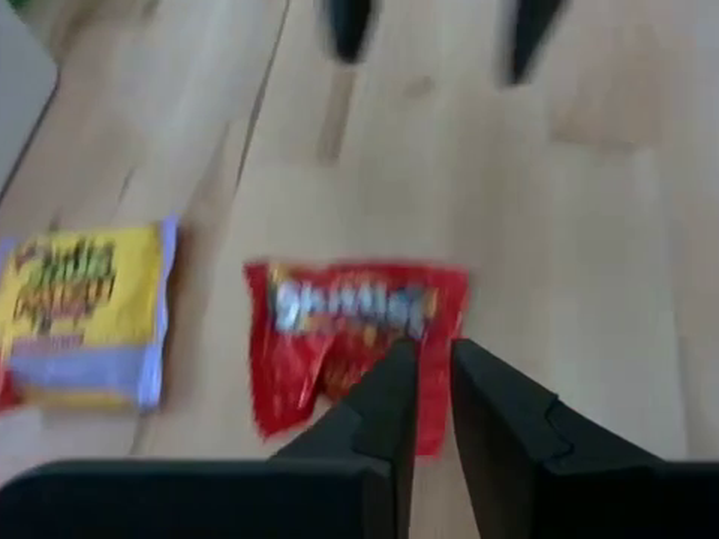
Input: so is the Sour Patch packet at 66,349 left of the tool tip or what
Return JSON.
Output: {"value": true}
Input: How far must I push the gripper forward so the fingertips line up with the Sour Patch packet at 66,349 in millimetres? Return JSON.
Output: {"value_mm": 57}
